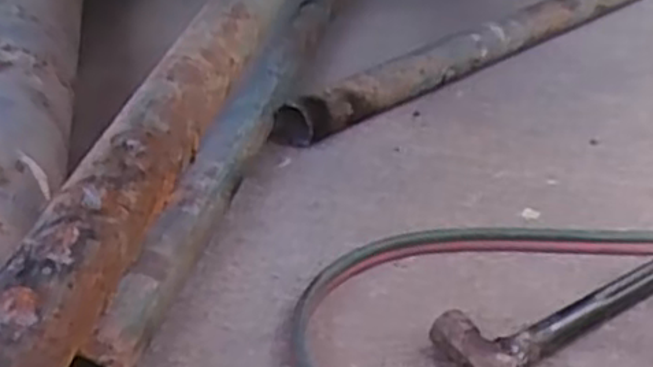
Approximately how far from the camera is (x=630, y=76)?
1.27m

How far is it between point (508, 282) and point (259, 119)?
365 mm

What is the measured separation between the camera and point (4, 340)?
16.40 inches

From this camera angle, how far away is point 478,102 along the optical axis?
117.8cm

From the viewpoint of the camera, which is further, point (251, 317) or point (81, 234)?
point (251, 317)

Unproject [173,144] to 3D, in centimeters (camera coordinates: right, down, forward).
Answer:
(-10.7, -2.7, 58.9)

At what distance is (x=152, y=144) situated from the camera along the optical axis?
57.0 cm

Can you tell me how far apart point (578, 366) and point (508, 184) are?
298 millimetres

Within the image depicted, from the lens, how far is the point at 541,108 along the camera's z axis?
1.17 meters

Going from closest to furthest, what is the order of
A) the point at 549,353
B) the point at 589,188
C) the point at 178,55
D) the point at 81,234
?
the point at 81,234 → the point at 178,55 → the point at 549,353 → the point at 589,188

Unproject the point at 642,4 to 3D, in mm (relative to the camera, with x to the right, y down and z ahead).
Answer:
(548, -310, 1485)

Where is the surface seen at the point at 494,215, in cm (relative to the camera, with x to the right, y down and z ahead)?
(18.6, 3.6, 93.8)

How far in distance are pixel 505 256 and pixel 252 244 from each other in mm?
262

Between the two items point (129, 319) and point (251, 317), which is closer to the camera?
point (129, 319)

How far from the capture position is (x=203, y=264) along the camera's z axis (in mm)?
861

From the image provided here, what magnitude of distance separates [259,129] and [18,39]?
0.957 feet

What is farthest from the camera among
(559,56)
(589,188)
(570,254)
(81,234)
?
(559,56)

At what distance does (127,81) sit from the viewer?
3.908 ft

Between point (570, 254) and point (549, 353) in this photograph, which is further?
point (570, 254)

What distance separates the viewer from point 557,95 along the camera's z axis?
120.5 centimetres

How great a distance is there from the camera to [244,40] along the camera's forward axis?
72.6 cm

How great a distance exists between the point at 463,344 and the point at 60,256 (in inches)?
14.71

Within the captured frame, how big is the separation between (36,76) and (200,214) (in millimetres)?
245
